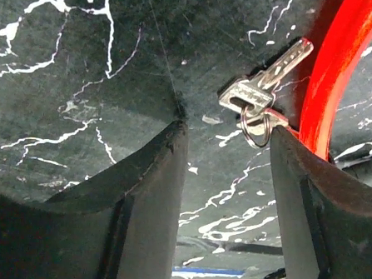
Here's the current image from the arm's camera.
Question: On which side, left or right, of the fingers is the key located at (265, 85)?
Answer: Right.

